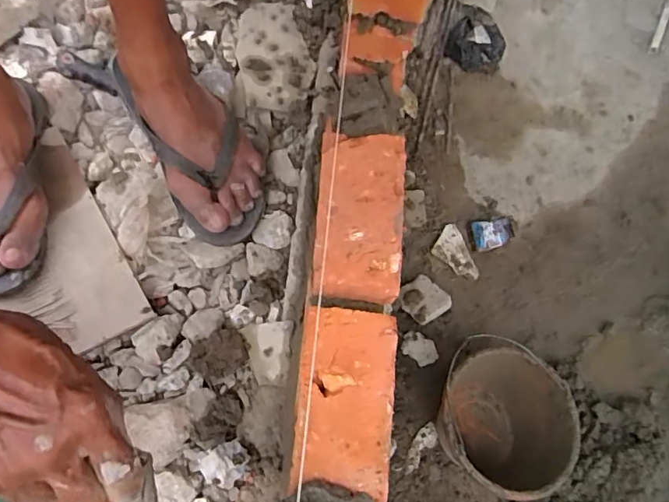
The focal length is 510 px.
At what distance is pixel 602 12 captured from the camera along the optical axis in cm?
145.0

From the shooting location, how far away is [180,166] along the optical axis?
0.574 meters

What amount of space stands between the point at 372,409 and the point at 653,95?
4.416 feet

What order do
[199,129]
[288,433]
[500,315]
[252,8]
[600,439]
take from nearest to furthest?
[288,433] → [199,129] → [252,8] → [600,439] → [500,315]

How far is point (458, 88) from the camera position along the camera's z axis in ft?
4.276

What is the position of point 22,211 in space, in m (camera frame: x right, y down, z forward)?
(-0.313, -0.037, 0.540)

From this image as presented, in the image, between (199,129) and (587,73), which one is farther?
(587,73)

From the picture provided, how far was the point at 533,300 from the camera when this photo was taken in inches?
41.46

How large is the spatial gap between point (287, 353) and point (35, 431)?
0.296 meters

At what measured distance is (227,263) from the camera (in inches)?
23.90

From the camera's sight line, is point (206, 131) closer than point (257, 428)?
No

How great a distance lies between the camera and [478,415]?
951 mm

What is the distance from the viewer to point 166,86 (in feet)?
1.831

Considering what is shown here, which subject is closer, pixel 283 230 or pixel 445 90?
pixel 283 230

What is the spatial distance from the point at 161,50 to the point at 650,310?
1.045 metres

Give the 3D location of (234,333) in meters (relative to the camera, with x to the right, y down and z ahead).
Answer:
(-0.108, 0.092, 0.556)

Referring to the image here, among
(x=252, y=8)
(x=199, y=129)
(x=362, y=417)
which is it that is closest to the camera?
(x=362, y=417)

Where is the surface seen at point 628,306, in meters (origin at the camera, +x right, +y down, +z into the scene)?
(0.633, 0.121, 1.057)

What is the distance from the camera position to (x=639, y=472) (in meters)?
0.850

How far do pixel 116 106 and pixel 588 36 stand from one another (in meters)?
1.261

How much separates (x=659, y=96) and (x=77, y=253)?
1.439 m

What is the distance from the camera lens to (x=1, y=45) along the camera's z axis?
66.8 cm

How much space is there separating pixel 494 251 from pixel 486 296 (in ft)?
0.345
